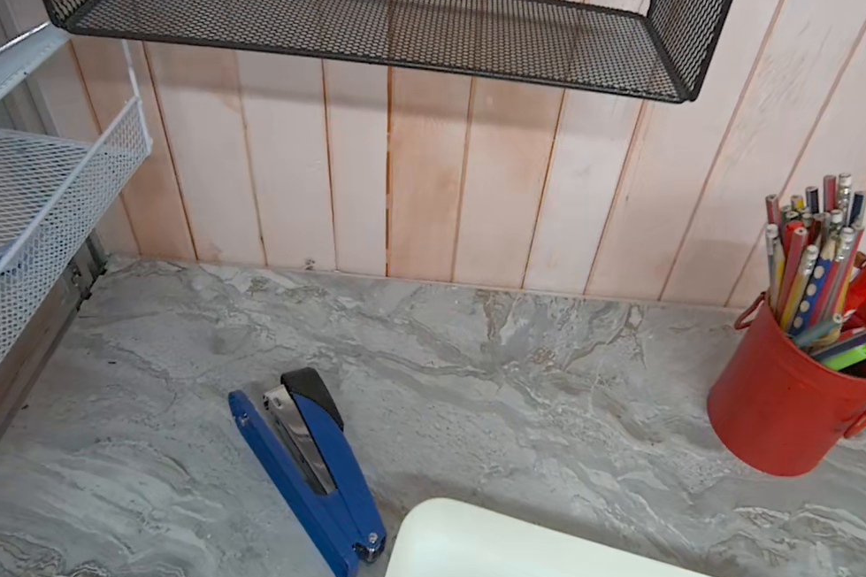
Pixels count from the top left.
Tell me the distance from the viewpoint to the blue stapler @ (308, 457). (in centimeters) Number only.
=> 40.0
